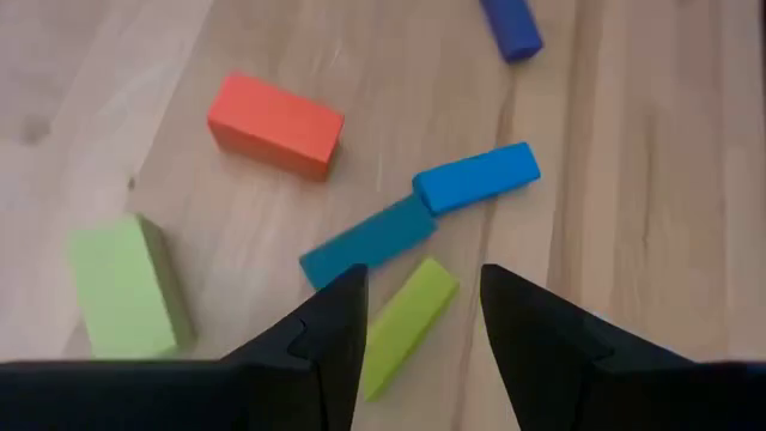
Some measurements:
Of the two ends of the x-interval covering the blue bar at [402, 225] and the orange brick at [272, 126], which, right or left, is set by the orange brick at [272, 126]?
Left
If the orange brick at [272, 126] and the blue bar were swept leftward together in the camera's view, which of the blue bar or the orange brick at [272, 126] would be at the back, liable to be bumped from behind?
The blue bar
If the photo is revealed on screen with an upward wipe, which of the blue bar or the orange brick at [272, 126] shows up first?
The blue bar
